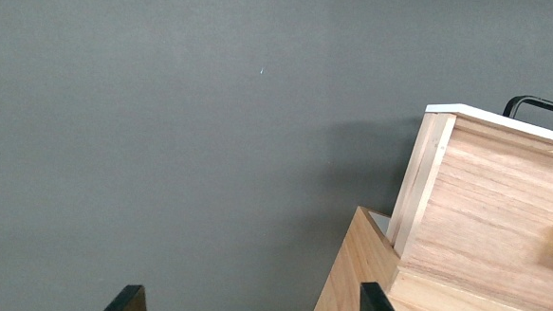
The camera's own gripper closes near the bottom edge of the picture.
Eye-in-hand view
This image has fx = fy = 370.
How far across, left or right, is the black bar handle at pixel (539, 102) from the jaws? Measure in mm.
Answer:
About 299 millimetres right, I think.
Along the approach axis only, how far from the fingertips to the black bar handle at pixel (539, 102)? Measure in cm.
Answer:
The black bar handle at pixel (539, 102) is 25.0 centimetres ahead.
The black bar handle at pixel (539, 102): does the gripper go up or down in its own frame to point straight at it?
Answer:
In the tool frame, the vertical direction toward the black bar handle at pixel (539, 102) is up.
